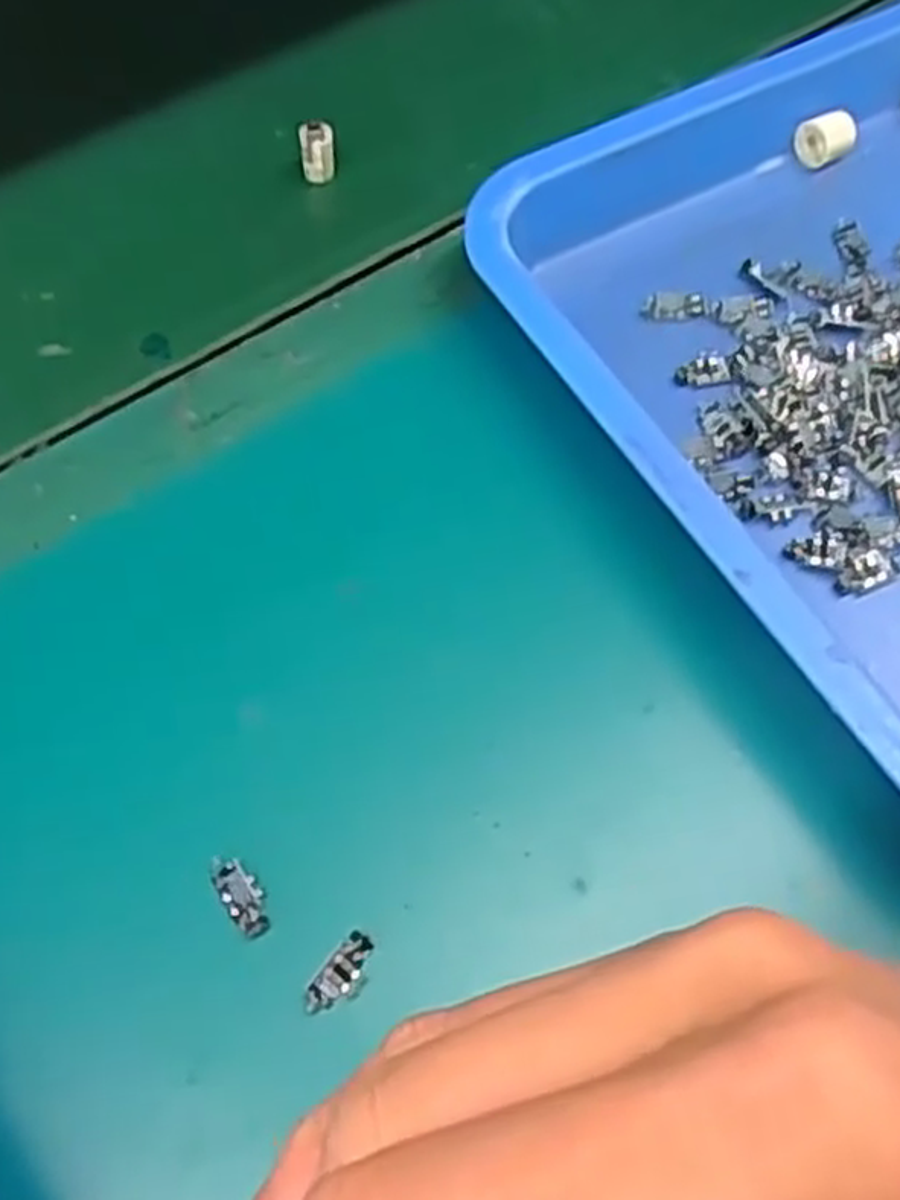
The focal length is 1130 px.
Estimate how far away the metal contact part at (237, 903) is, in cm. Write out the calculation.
Edges: (216, 859), (261, 935)
Actual size ~ 2.8 cm
Size in pixels = sqrt((261 - 216)**2 + (935 - 859)**2) = 88 px
Depth = focal length * actual size / size in pixels = 1130 * 2.8 / 88 = 36.0 cm
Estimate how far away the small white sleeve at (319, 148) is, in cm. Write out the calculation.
Edges: (314, 118), (321, 185)
Actual size ~ 3.0 cm
Size in pixels = sqrt((321 - 314)**2 + (185 - 118)**2) = 67 px
Depth = focal length * actual size / size in pixels = 1130 * 3.0 / 67 = 50.6 cm
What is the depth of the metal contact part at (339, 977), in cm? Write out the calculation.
Edges: (368, 935), (309, 1014)
Actual size ~ 3.0 cm
Size in pixels = sqrt((368 - 309)**2 + (1014 - 935)**2) = 99 px
Depth = focal length * actual size / size in pixels = 1130 * 3.0 / 99 = 34.2 cm
